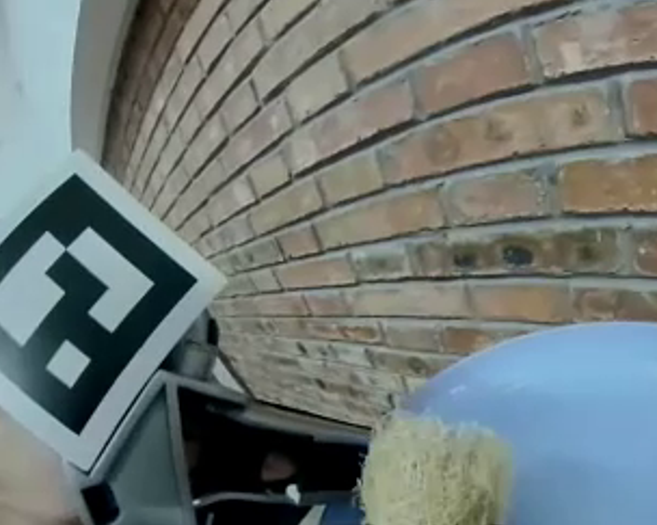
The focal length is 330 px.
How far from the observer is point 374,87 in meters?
0.358

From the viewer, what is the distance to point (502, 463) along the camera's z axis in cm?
7.5

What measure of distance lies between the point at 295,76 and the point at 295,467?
0.457m

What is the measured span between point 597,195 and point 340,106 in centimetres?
29.8

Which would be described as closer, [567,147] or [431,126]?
[567,147]

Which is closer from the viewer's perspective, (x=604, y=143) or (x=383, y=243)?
(x=604, y=143)

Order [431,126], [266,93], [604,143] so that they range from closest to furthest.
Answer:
[604,143] < [431,126] < [266,93]

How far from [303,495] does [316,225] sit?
0.451 metres

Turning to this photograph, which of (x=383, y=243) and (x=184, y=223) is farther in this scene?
(x=184, y=223)

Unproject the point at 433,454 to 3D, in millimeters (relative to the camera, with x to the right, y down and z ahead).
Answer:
(28, 55, 79)

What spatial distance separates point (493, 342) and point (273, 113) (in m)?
0.442

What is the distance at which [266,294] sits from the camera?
78.3cm

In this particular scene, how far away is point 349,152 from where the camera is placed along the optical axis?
0.423m

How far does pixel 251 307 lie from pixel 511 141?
0.747m

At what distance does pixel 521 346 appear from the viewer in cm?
16.9

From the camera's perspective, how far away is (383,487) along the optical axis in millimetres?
81

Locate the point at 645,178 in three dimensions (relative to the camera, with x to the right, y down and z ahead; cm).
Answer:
(23.6, -8.8, 18.9)

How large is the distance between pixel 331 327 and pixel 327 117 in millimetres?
373

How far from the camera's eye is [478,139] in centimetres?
29.4

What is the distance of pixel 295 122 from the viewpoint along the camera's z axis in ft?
1.549

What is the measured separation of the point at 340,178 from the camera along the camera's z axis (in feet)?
1.487

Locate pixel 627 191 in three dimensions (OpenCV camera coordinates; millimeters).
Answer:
(231, -78, 203)

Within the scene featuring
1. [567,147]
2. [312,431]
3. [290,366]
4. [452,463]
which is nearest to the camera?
[452,463]
